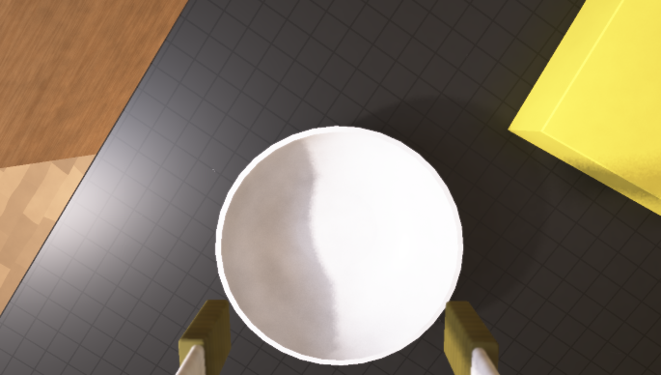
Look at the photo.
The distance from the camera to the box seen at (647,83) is 208 mm.
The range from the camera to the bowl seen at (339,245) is 262 mm.
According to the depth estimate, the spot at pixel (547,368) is 284 mm from the camera.
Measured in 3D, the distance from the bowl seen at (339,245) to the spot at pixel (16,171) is 1164 mm.
